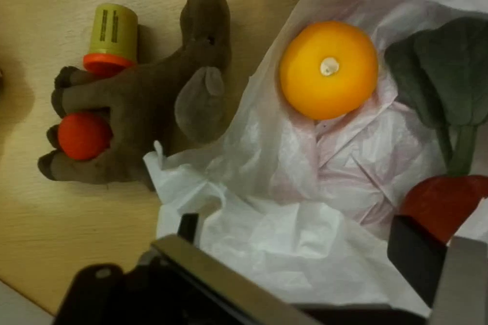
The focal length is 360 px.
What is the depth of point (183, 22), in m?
0.286
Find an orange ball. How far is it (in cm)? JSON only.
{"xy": [329, 59], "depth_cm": 26.3}
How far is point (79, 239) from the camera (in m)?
0.380
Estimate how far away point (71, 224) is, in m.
0.380
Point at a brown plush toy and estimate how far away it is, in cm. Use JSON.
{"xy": [137, 95], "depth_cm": 29.2}
